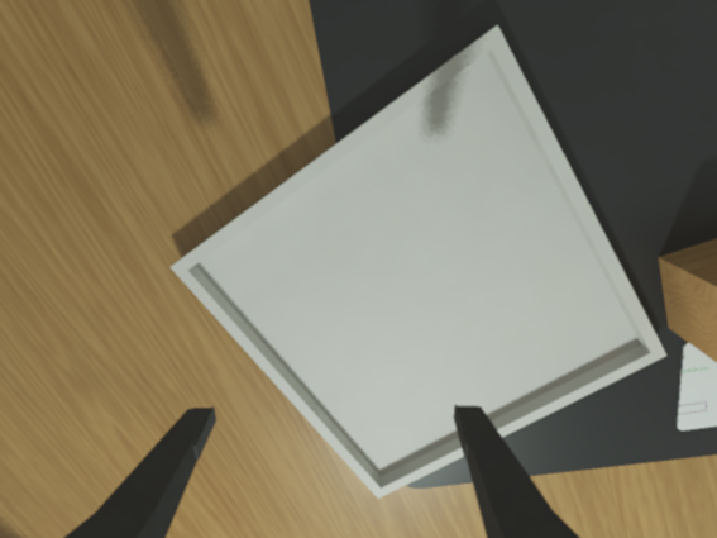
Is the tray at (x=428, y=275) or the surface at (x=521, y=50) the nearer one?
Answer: The surface at (x=521, y=50).
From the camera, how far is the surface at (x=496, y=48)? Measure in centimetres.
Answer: 15.7 cm.
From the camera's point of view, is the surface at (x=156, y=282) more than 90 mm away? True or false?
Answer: True.
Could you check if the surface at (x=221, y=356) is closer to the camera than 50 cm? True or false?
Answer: True.
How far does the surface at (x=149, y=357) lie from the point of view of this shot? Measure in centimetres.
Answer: 22.0 cm.
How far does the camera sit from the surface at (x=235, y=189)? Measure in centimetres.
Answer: 18.9 cm.
